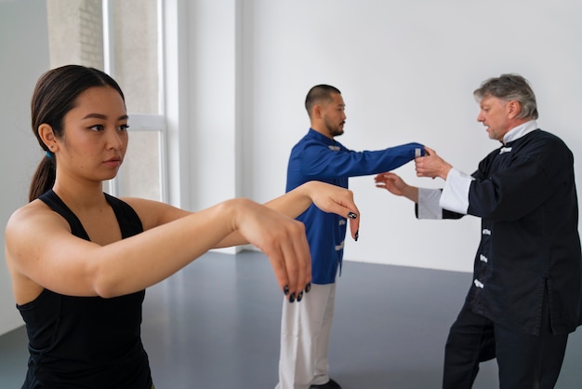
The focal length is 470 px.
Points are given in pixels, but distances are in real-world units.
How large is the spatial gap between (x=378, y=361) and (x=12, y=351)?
2.35 m

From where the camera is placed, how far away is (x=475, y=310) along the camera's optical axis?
2.13 meters

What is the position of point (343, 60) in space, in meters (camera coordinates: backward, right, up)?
(-5.10, 0.57, 1.45)

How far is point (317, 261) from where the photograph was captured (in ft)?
8.28

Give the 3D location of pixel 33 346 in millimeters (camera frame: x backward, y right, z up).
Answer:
(-1059, -577, -340)

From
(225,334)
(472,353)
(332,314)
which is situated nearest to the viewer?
(472,353)

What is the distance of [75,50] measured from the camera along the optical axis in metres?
4.40

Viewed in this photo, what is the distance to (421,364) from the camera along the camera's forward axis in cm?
291

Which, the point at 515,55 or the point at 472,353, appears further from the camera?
the point at 515,55

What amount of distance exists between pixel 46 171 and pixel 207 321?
8.33 feet

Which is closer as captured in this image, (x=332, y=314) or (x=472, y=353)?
(x=472, y=353)

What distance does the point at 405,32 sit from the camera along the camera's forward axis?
4875 mm

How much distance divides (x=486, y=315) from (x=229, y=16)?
432 centimetres

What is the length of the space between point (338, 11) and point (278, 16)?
2.29 ft

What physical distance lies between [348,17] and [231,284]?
3.03m

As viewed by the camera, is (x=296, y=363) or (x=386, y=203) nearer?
(x=296, y=363)

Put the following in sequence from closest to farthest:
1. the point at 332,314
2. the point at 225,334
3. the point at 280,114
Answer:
1. the point at 332,314
2. the point at 225,334
3. the point at 280,114

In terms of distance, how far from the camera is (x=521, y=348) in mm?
1939

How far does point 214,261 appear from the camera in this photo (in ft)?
17.1

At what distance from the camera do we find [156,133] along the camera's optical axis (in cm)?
541

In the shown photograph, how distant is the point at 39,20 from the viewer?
340 centimetres

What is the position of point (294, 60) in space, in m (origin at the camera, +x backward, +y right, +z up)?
(-5.30, 0.04, 1.50)

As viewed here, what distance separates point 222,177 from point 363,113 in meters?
1.75
